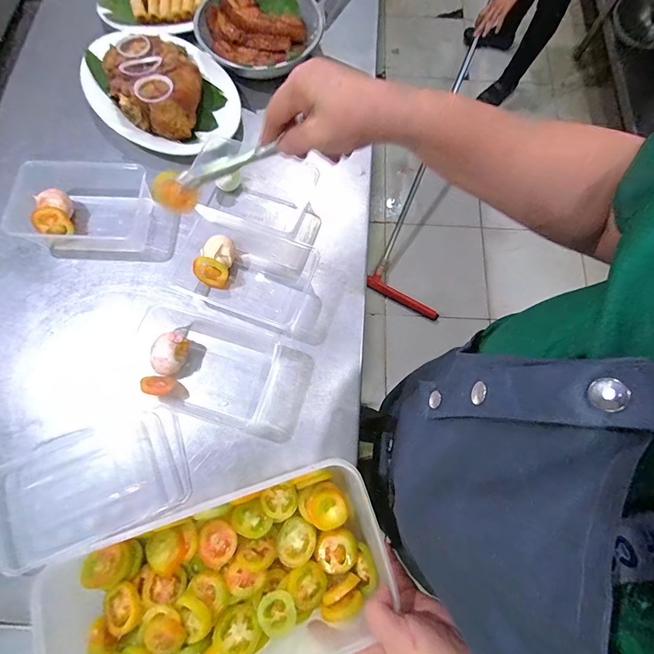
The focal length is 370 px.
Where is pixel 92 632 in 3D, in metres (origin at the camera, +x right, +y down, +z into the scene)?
(-0.239, 0.311, 0.375)

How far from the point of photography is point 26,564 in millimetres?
410

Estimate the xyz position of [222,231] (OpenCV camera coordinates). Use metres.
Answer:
(-0.154, -0.142, 0.544)

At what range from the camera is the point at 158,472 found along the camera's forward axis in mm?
444

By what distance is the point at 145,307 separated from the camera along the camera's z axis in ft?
1.69

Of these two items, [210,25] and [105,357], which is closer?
[105,357]

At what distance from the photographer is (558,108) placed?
2.00 metres

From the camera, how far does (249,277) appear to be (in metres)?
0.53

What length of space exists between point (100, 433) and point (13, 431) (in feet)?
0.36

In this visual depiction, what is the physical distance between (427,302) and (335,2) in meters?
1.05

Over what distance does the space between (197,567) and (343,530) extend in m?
0.17

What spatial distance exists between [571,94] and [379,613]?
2.54m

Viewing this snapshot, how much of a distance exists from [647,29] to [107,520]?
2.64 metres

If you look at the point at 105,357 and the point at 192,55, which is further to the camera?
the point at 192,55

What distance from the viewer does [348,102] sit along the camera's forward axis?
284mm

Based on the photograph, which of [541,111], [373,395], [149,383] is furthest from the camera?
[541,111]

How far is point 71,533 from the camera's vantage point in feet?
1.33

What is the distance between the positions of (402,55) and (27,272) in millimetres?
2200

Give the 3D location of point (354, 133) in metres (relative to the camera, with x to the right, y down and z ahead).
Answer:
(0.022, -0.158, 0.301)

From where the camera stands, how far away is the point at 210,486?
444mm

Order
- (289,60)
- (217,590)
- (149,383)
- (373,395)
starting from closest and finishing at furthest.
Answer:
(217,590)
(149,383)
(289,60)
(373,395)

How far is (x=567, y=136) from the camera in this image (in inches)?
11.50

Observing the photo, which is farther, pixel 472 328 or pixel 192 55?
pixel 472 328
